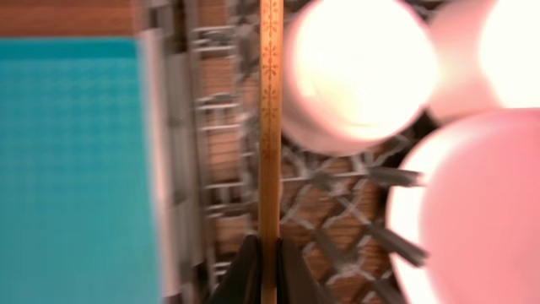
To point right at the thin wooden stick, I need to shift 1 mm to the right and 59 mm up.
The remaining forward travel before the fingers are even with the thin wooden stick is 9 mm.
